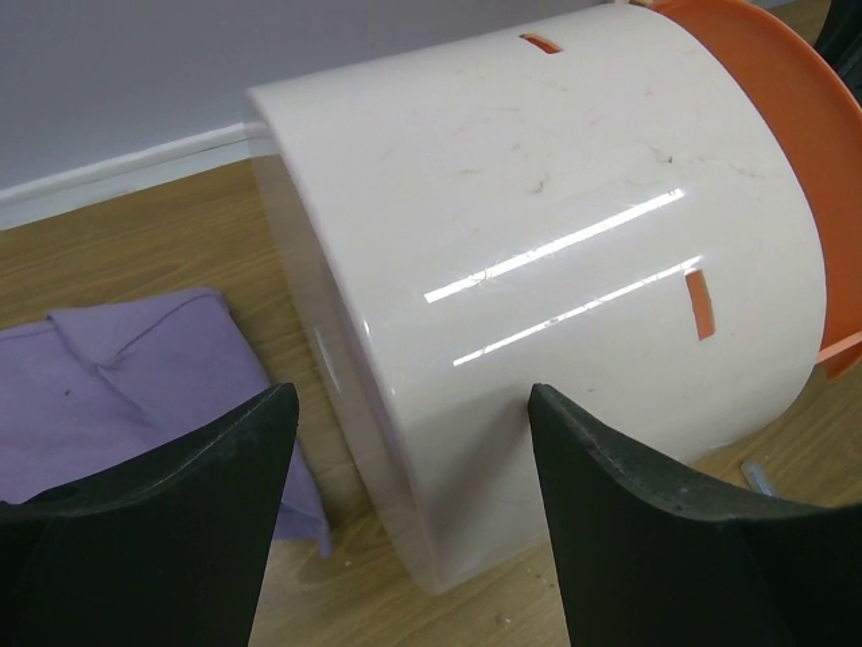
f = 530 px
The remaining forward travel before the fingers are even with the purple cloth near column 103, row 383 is 0.099 m.
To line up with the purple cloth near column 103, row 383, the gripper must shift left.
